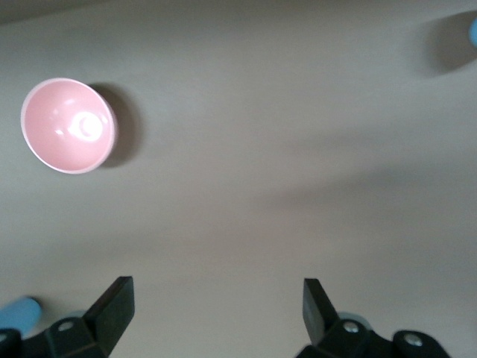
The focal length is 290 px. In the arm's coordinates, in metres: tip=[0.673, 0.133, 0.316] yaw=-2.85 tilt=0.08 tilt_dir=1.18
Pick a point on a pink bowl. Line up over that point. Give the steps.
Pink bowl: at (68, 122)
Where the gripper would land: (241, 182)
Error right in the picture ≈ -0.270 m
Error up in the picture ≈ 0.102 m
Picture right, in the arm's axes = (cos(yaw), sin(yaw)) = (cos(-2.85), sin(-2.85)) = (-0.958, -0.287)
Picture up, in the arm's axes = (-sin(yaw), cos(yaw)) = (0.287, -0.958)
Move = error right × picture right + error up × picture up = -0.270 × (-0.958, -0.287) + 0.102 × (0.287, -0.958) = (0.288, -0.020) m
New position = tip + move = (0.673, 0.133) + (0.288, -0.020) = (0.961, 0.113) m
Distance to move = √(0.288² + (-0.020)²) = 0.289 m
Lined up already (within 0.02 m)? 0.289 ≥ 0.02, so no
